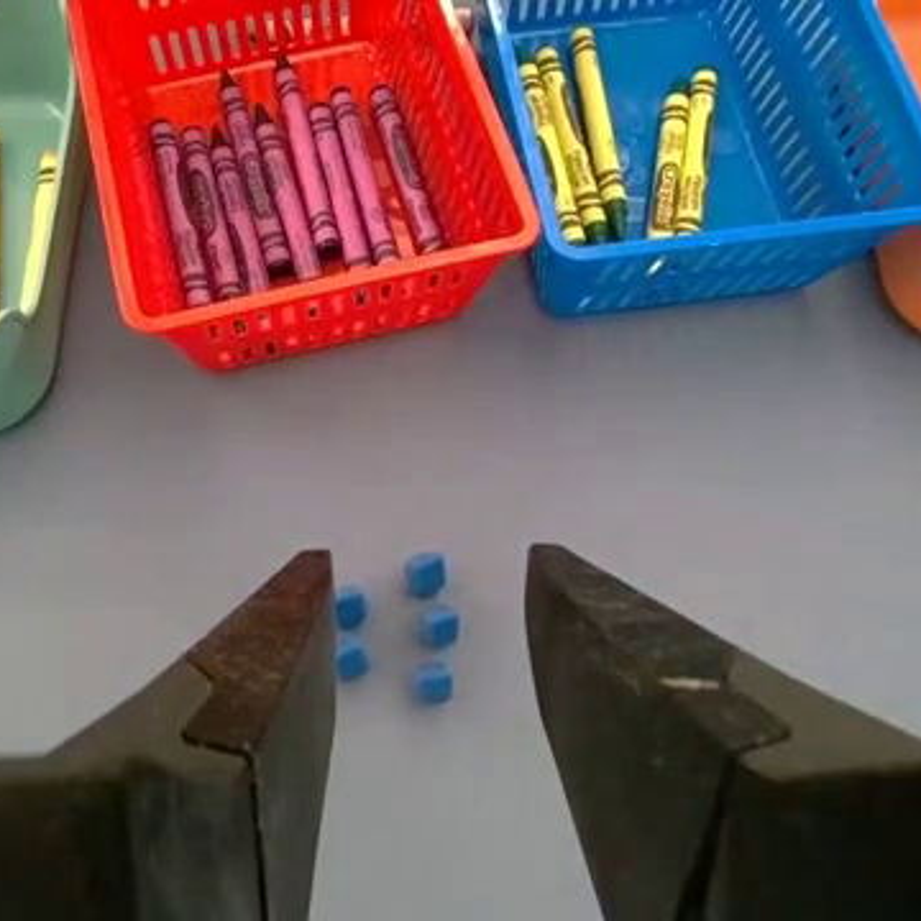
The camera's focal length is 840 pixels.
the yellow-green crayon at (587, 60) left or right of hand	Right
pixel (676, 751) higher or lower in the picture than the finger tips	Lower
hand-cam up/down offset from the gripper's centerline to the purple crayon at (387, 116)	Up by 6.7 cm
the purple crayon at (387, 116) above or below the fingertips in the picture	Above
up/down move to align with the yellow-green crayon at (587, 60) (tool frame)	Up by 8.6 cm
